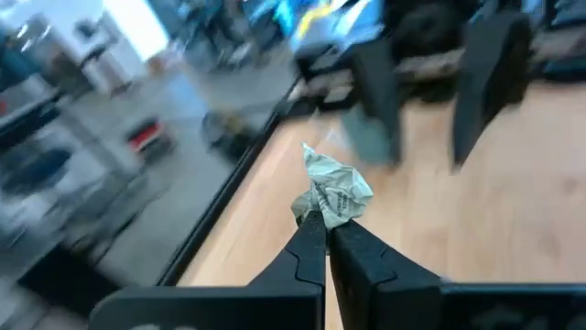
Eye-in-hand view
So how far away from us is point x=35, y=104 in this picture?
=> around 2.32 m
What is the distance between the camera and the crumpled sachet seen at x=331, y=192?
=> around 0.10 m
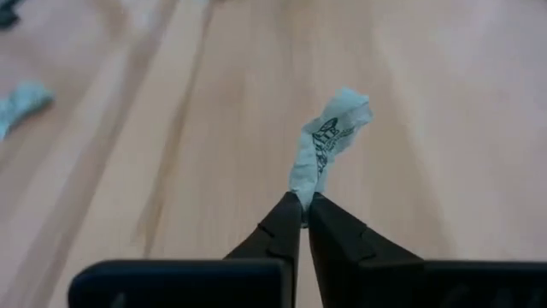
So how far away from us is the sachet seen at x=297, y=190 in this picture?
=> around 0.11 m
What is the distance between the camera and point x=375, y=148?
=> around 0.22 m
